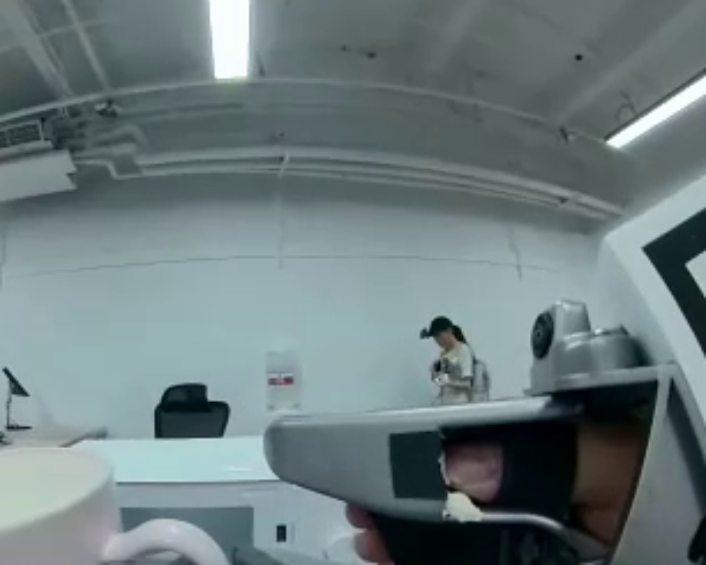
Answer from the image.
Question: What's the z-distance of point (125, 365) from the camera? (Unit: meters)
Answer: 2.299 m

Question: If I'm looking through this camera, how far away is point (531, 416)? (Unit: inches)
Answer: 4.2 in

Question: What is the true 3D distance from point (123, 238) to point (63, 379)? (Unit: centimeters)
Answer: 133.4 cm

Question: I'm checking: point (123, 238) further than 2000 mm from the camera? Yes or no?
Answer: yes

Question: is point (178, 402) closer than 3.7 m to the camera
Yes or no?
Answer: yes

